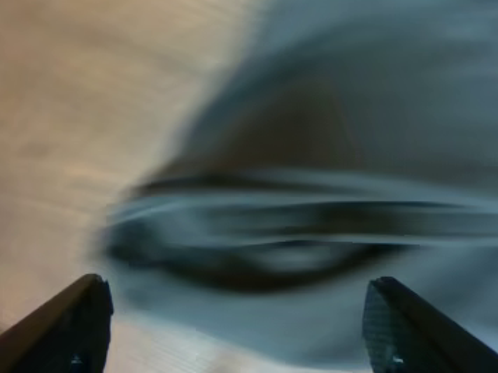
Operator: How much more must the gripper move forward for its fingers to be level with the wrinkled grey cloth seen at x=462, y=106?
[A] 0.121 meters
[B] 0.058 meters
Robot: [A] 0.121 meters
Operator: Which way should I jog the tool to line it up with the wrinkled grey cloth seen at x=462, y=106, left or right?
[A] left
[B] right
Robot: [B] right
